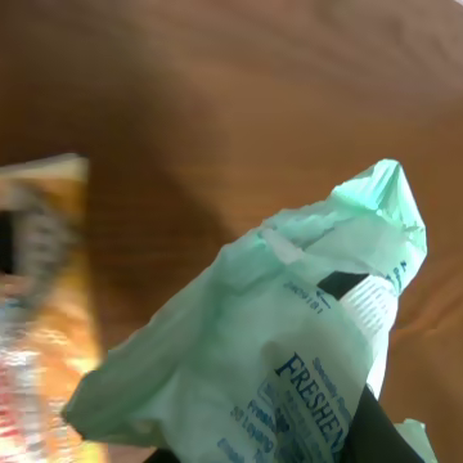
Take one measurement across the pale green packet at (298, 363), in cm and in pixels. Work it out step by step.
Physical size ≈ 3.5 cm
Edge pixels: (210, 267), (350, 420)
Size in pixels = √((350 − 210)² + (420 − 267)²) = 207 px
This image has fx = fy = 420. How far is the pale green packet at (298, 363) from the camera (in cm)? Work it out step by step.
Depth = focal length × physical size / size in pixels = 420 × 3.5 / 207 = 7.1 cm
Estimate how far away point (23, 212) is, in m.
0.130
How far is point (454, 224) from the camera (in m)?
0.389
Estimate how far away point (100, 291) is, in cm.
18.3
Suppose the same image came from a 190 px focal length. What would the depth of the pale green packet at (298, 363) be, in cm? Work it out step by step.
Depth = focal length × physical size / size in pixels = 190 × 3.5 / 207 = 3.2 cm
